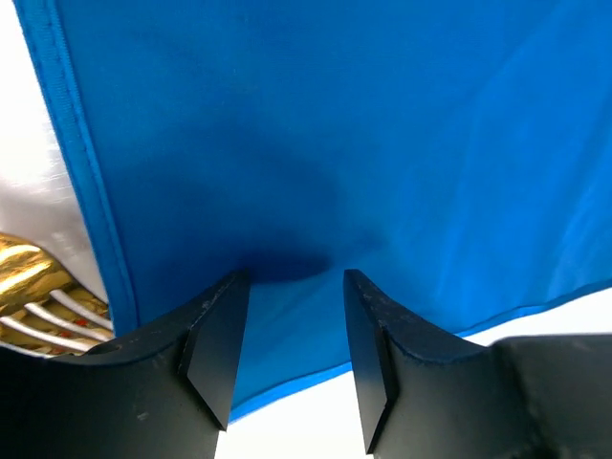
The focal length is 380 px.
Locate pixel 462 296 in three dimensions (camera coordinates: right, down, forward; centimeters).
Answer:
(9.0, 3.6, 21.7)

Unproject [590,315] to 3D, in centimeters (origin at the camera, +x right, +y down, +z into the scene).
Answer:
(23.6, 6.7, 30.9)

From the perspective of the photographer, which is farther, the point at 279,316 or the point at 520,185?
the point at 520,185

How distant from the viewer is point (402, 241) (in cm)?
17.7

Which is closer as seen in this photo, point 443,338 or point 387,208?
point 443,338

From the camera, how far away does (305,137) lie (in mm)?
134

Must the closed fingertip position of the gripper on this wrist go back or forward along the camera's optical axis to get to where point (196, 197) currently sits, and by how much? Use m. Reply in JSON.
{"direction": "back", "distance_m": 0.020}

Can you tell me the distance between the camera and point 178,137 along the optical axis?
0.386 feet

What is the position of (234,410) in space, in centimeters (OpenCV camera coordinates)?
(-3.7, 8.7, 18.5)

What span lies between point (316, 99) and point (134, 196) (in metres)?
0.069

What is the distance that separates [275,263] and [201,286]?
3.1 cm

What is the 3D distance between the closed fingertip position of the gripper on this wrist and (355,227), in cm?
3.5

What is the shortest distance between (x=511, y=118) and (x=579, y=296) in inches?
7.56

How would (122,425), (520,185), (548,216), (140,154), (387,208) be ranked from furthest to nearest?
(548,216) → (520,185) → (387,208) → (140,154) → (122,425)

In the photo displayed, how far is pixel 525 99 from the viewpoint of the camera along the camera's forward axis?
166mm

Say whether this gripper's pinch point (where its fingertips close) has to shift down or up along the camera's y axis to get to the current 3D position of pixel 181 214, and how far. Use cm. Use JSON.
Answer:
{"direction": "up", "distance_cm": 2.3}

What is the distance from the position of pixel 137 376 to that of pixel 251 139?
87mm

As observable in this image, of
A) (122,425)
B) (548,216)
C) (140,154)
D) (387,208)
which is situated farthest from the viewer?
(548,216)

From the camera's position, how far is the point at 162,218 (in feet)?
0.418

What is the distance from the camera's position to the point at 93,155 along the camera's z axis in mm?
110

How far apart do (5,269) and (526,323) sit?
301 millimetres

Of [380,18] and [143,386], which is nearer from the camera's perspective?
[143,386]

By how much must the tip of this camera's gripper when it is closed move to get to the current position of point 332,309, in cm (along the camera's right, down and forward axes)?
(1.7, 1.9, 2.8)

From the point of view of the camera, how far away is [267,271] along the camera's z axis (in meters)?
0.154

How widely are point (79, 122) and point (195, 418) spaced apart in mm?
87

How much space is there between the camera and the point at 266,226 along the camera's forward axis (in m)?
0.145

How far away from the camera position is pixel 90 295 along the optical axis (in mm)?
130
